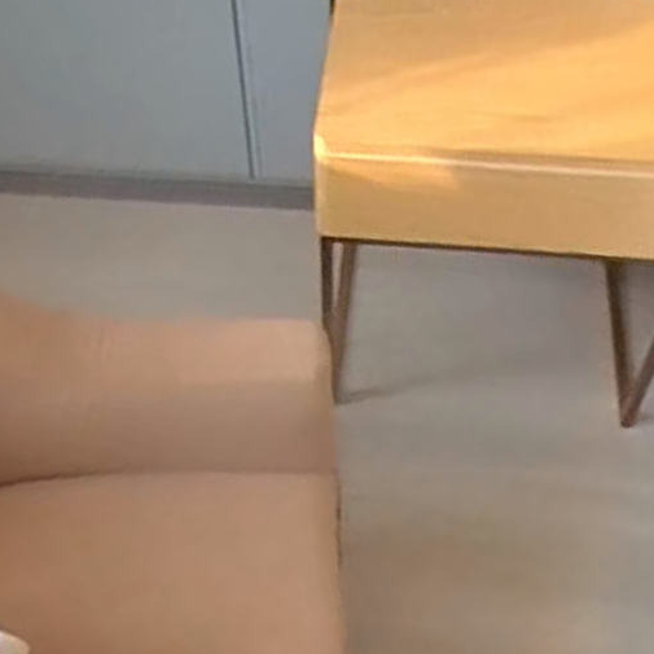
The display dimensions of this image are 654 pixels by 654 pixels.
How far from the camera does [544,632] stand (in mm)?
1505

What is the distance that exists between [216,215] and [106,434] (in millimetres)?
859

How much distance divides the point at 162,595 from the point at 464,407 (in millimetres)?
863

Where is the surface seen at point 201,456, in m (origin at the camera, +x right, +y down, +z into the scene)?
(-0.144, 0.149, 1.126)

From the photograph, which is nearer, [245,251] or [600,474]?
[600,474]

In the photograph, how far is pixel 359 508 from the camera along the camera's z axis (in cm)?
157.9

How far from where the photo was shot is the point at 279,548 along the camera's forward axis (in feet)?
3.404

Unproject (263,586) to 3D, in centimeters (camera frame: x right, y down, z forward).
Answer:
(-6.6, 27.1, 102.7)

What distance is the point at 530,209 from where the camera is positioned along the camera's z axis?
4.136ft

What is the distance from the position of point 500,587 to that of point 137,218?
0.962 m

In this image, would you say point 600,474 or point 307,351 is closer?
point 307,351

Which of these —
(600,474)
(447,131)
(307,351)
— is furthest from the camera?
(600,474)

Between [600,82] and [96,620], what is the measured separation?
887mm

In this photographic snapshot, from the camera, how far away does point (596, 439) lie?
1.646 metres

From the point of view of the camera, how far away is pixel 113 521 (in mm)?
1062

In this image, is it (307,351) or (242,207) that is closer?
(307,351)

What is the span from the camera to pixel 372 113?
1239 millimetres

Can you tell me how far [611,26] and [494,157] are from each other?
0.277 m

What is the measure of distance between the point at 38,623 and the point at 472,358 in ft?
3.159

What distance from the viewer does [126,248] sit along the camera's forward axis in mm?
1824

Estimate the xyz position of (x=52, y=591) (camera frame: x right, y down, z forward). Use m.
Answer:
(-0.287, 0.276, 1.031)

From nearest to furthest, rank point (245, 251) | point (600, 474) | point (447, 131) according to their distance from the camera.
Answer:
point (447, 131) → point (600, 474) → point (245, 251)

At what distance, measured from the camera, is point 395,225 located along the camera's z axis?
4.302 feet
